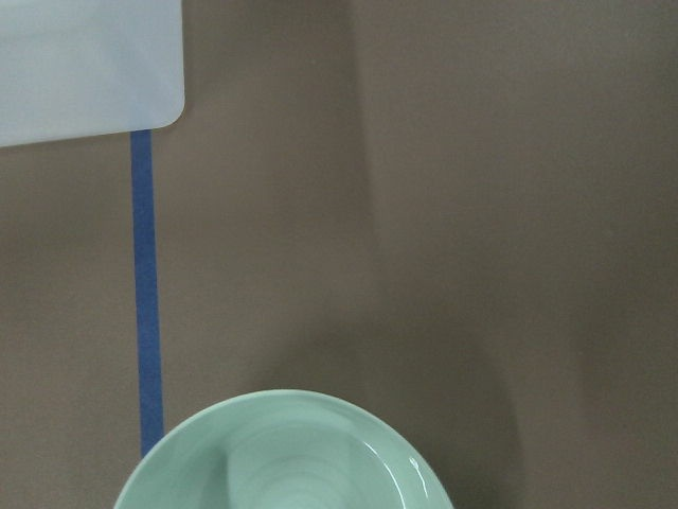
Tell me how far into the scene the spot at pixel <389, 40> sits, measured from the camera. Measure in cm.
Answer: 23.2 centimetres
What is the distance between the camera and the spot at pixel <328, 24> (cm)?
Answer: 23.6 centimetres
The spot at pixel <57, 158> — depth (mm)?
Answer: 231 millimetres
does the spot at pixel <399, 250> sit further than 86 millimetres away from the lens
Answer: yes
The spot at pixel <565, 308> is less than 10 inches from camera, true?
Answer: yes
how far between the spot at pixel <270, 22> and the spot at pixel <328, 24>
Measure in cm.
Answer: 2.8 centimetres
